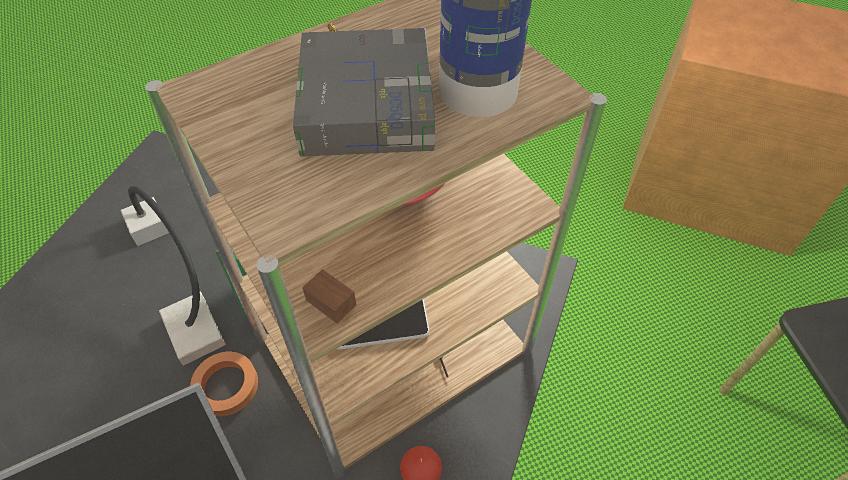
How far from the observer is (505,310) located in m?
0.975

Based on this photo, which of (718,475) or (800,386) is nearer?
(718,475)

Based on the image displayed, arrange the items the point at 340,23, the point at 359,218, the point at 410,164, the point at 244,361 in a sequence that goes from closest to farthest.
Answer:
the point at 359,218 → the point at 410,164 → the point at 340,23 → the point at 244,361

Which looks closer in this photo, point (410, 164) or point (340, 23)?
point (410, 164)

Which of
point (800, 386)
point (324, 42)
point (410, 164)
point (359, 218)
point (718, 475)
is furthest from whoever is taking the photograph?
point (800, 386)

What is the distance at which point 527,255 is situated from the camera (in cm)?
129.6

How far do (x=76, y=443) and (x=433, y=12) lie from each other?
0.776m

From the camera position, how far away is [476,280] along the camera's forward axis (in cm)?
100.9

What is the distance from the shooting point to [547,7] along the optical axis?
3354mm

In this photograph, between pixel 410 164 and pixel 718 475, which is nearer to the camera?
pixel 410 164

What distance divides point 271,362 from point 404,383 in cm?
25.2

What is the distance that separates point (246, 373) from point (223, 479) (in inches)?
7.34

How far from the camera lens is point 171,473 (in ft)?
3.123

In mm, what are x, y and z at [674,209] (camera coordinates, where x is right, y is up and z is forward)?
(962, 117, 2386)

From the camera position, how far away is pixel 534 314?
1.042m

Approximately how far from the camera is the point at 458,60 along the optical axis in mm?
620

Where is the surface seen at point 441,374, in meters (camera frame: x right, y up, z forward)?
(0.032, -0.243, 1.120)

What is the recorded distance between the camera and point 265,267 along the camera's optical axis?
0.548 metres

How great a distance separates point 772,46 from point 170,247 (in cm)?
185.9

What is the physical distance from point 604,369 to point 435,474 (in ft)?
4.056

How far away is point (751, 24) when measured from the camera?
6.638 ft

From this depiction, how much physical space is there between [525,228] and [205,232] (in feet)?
2.589

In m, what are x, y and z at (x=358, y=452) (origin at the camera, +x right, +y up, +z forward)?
(-0.109, -0.354, 1.035)
